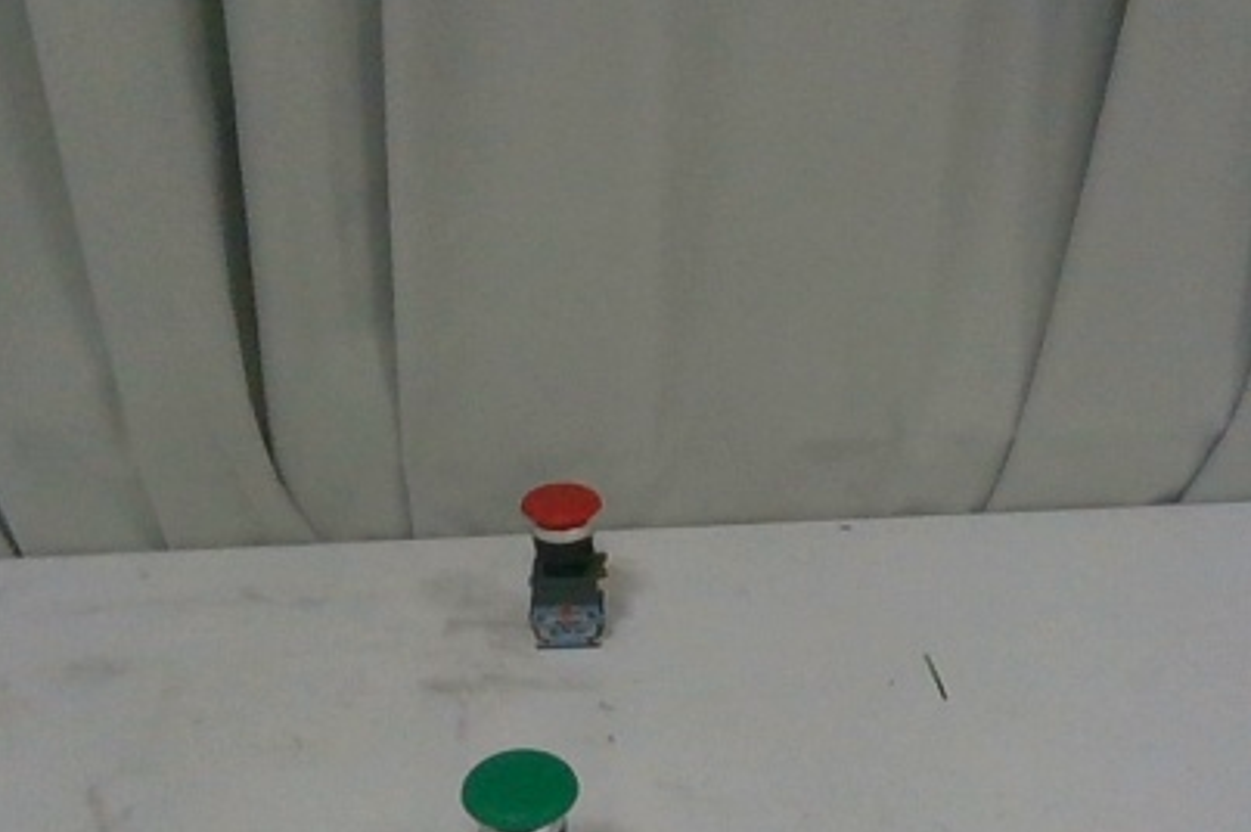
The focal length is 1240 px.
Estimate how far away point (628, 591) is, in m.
0.659
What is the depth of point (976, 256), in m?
0.632
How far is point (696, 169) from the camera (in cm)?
59.4
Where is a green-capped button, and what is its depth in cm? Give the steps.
Pixel: (523, 790)
Endpoints: (464, 791), (575, 791)
Apparent size = 575 - 464 = 111 px
True size ~ 3.6 cm
Depth = focal length * true size / apparent size = 1240 * 3.6 / 111 = 40.2 cm
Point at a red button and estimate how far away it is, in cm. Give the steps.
Pixel: (563, 504)
Endpoints: (523, 507), (600, 507)
Apparent size = 600 - 523 = 77 px
True size ~ 3.7 cm
Depth = focal length * true size / apparent size = 1240 * 3.7 / 77 = 59.6 cm
